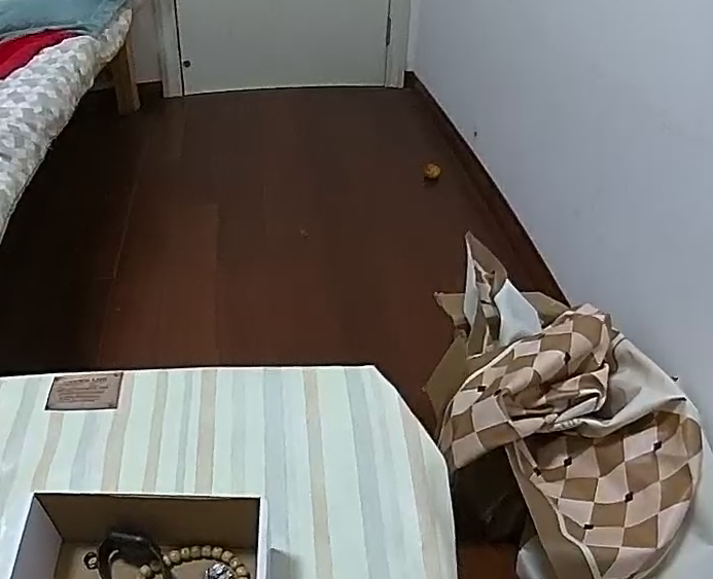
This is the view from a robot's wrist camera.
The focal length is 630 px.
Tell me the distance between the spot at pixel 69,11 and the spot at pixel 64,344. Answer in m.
That's roughly 1.03 m.

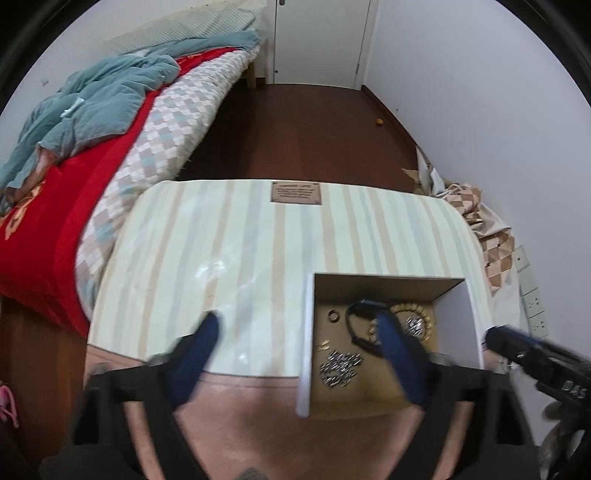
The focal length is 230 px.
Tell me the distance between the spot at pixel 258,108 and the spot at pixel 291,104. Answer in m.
That's roughly 0.26 m.

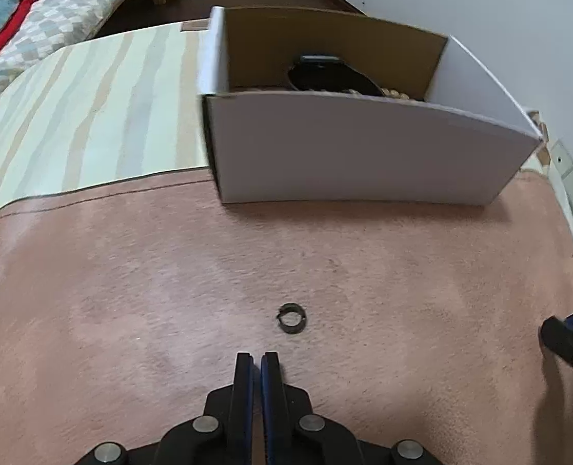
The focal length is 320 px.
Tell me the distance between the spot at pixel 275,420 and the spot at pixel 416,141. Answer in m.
That's roughly 0.13 m.

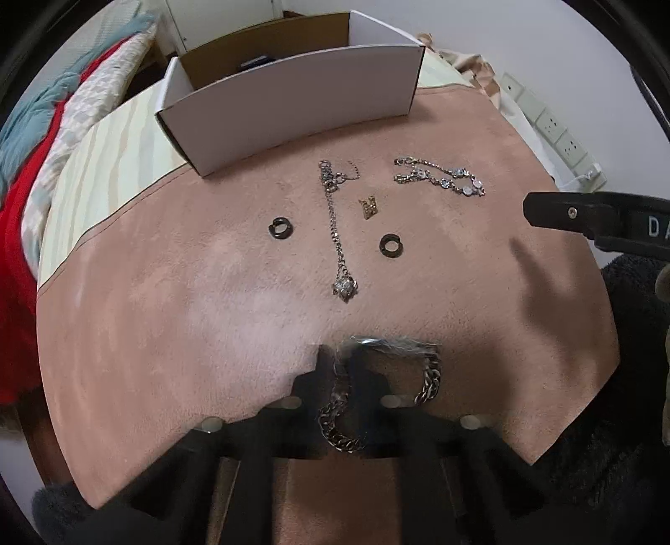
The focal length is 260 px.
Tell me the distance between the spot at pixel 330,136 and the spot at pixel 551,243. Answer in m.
That's roughly 0.19 m.

